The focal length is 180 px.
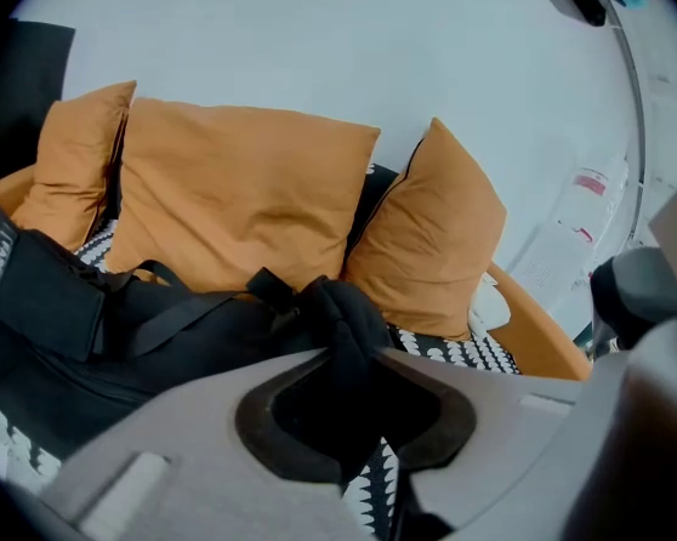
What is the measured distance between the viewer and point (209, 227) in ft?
0.831

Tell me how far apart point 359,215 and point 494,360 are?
0.521m

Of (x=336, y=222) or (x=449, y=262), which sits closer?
(x=336, y=222)

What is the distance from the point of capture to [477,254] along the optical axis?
1.324 feet

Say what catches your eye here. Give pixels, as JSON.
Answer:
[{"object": "black strap", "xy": [176, 320]}]

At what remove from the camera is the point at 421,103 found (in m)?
0.350

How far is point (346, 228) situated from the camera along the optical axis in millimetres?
361

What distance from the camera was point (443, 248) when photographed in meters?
0.373

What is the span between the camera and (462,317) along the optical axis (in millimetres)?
414

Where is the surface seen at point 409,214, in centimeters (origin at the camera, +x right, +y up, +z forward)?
(15.3, 12.2, 36.9)

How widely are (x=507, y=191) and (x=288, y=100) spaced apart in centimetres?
81.0

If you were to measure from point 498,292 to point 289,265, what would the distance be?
590mm

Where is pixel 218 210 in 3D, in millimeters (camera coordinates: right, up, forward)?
(-187, 91, 251)

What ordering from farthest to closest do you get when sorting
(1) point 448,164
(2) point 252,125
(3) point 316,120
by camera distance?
1. (1) point 448,164
2. (3) point 316,120
3. (2) point 252,125

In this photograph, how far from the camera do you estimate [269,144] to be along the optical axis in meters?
0.242

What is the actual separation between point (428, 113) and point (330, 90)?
270 mm

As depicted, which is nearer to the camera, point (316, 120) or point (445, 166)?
point (316, 120)

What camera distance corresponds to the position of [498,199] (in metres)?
0.429
